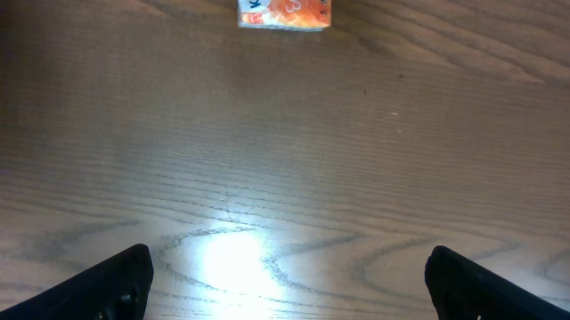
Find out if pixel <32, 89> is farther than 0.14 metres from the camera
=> Yes
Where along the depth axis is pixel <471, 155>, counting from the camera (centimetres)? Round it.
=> I'd say 30 centimetres.
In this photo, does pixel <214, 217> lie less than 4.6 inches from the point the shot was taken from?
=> No
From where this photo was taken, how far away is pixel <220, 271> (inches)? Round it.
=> It's roughly 11 inches from the lens.
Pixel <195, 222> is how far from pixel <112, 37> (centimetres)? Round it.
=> Approximately 17 centimetres.
